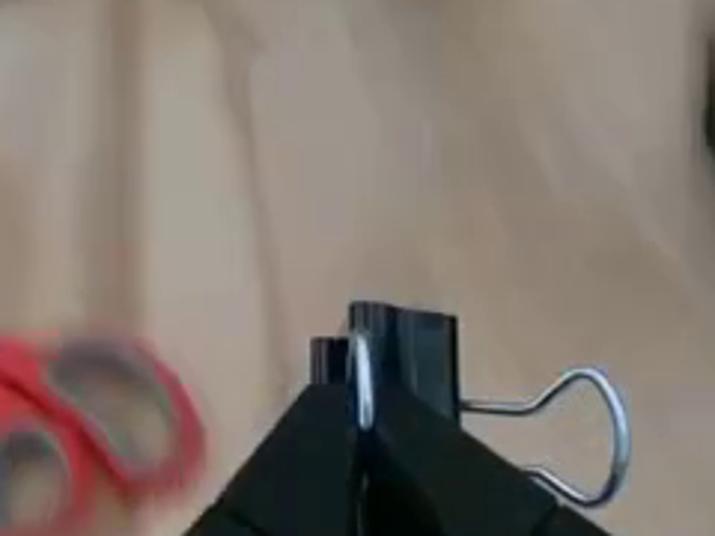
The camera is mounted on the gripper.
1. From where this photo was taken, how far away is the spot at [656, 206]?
That's 12.1 in.
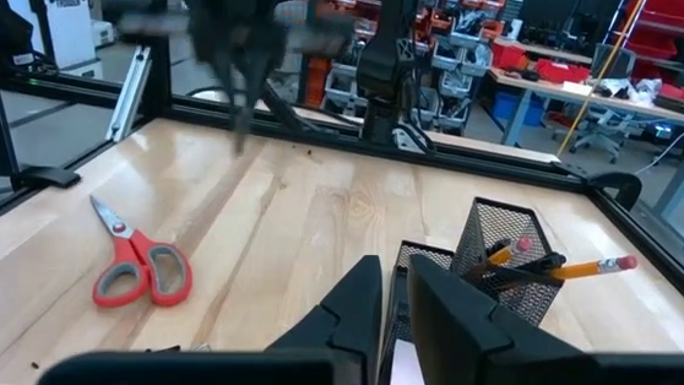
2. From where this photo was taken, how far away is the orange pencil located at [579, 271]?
That's 8.3 in.
